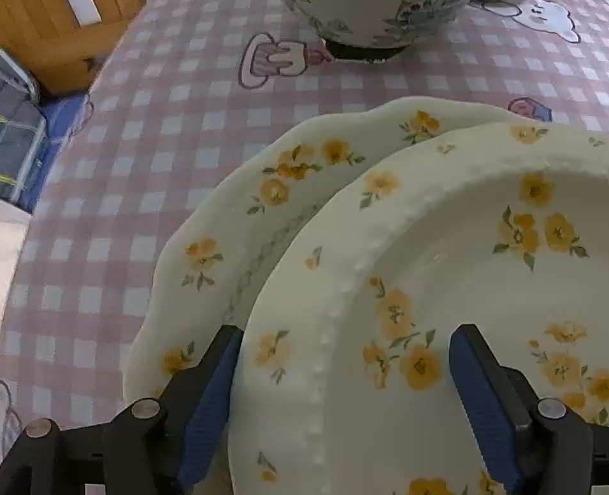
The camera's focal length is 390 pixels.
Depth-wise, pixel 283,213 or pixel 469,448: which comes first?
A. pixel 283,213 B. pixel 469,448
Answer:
B
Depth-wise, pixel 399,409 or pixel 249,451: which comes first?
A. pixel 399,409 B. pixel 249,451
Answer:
B
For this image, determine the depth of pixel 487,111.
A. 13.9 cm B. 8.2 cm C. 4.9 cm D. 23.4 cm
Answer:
A
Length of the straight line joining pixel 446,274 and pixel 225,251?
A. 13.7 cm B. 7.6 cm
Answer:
B
